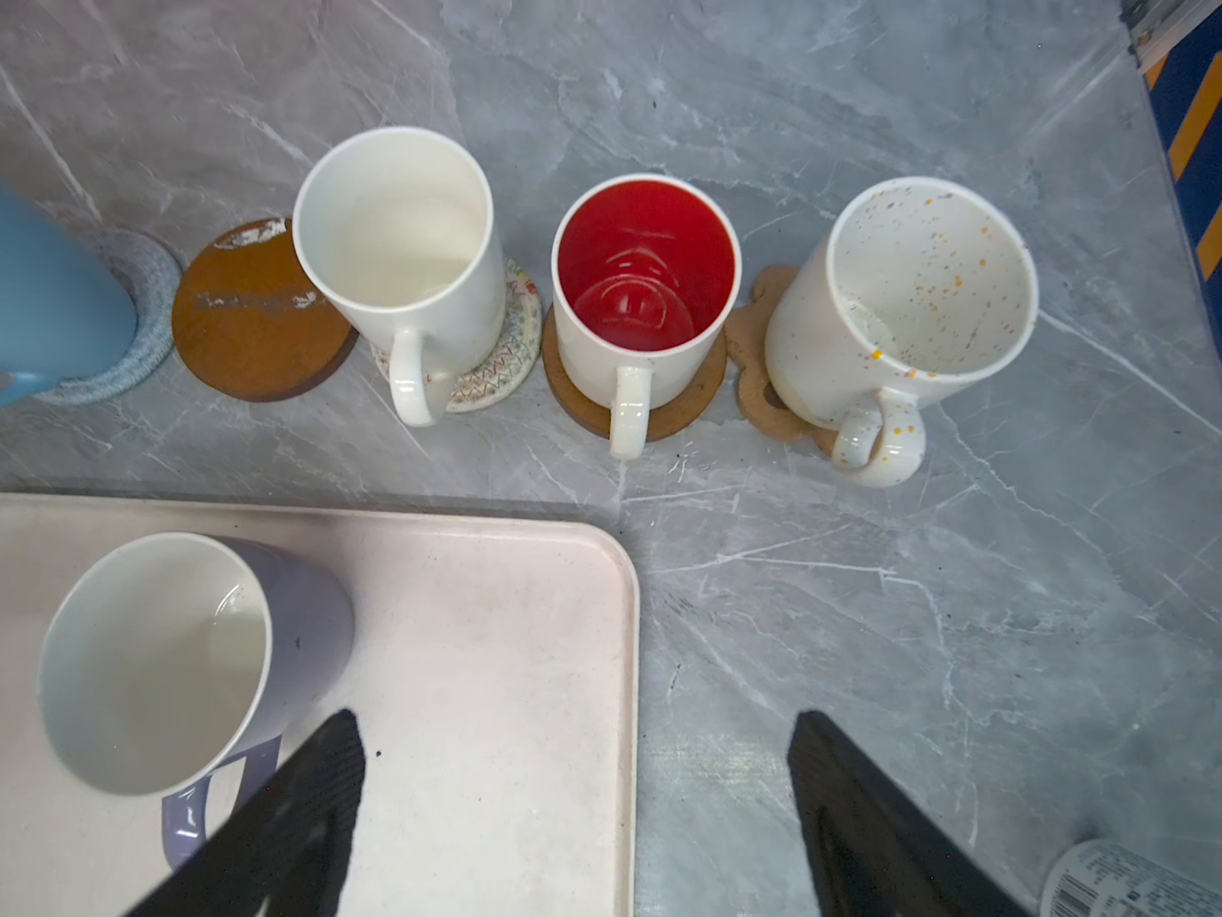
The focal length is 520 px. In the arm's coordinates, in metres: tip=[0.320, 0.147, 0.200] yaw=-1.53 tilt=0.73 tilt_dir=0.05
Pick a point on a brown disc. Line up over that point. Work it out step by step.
Brown disc: pixel (263, 338)
Spot straight below the gripper: (584, 640)
Offset right in the image ≈ -0.188 m
Offset up in the image ≈ 0.160 m
Image right, in the arm's axes = (cos(yaw), sin(yaw)) = (cos(-1.53), sin(-1.53)) = (0.041, -0.999)
Image up, in the arm's axes = (-sin(yaw), cos(yaw)) = (0.999, 0.041)
Move = offset right · image right + offset up · image up = -0.188 · (0.041, -0.999) + 0.160 · (0.999, 0.041) = (0.152, 0.194) m
Target = tip + move = (0.320, 0.147) + (0.152, 0.194) = (0.472, 0.341) m
Length of the move = √(0.152² + 0.194²) = 0.246 m
Lined up to begin with (within 0.02 m)? 0.246 ≥ 0.02, so no
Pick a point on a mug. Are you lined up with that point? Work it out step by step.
Mug: pixel (910, 303)
Spot straight below the gripper: (584, 640)
Offset right in the image ≈ 0.180 m
Offset up in the image ≈ 0.164 m
Image right, in the arm's axes = (cos(yaw), sin(yaw)) = (cos(-1.53), sin(-1.53)) = (0.041, -0.999)
Image up, in the arm's axes = (-sin(yaw), cos(yaw)) = (0.999, 0.041)
Move = offset right · image right + offset up · image up = 0.180 · (0.041, -0.999) + 0.164 · (0.999, 0.041) = (0.171, -0.173) m
Target = tip + move = (0.320, 0.147) + (0.171, -0.173) = (0.491, -0.026) m
Length of the move = √(0.171² + (-0.173)²) = 0.243 m
Lined up (within 0.02 m)? 0.243 ≥ 0.02, so no
